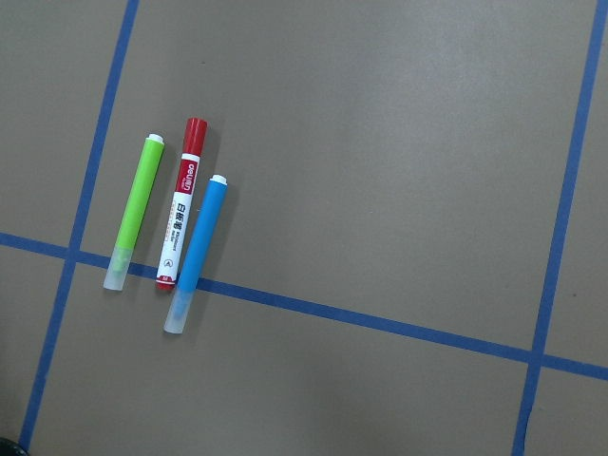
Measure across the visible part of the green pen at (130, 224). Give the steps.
Real size: about 13.4 cm
Edge pixels: (111, 289), (157, 135)
Size in pixels = sqrt((157 - 111)^2 + (289 - 135)^2) = 161 px
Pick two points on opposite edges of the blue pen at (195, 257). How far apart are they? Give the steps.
Real size: about 13.3 cm
Edge pixels: (172, 332), (220, 176)
Size in pixels = sqrt((220 - 172)^2 + (332 - 176)^2) = 163 px
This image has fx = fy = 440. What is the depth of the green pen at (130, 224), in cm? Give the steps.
Depth = focal length * real size / size in pixels = 440 * 13.4 / 161 = 36.6 cm
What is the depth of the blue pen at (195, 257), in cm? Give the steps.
Depth = focal length * real size / size in pixels = 440 * 13.3 / 163 = 35.9 cm
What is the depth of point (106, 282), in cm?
36.3
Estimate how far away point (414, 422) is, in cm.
35.4
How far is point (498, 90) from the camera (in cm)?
37.1
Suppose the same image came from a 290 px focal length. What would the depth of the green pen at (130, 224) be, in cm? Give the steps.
Depth = focal length * real size / size in pixels = 290 * 13.4 / 161 = 24.1 cm
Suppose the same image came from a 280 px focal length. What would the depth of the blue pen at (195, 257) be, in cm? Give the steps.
Depth = focal length * real size / size in pixels = 280 * 13.3 / 163 = 22.8 cm
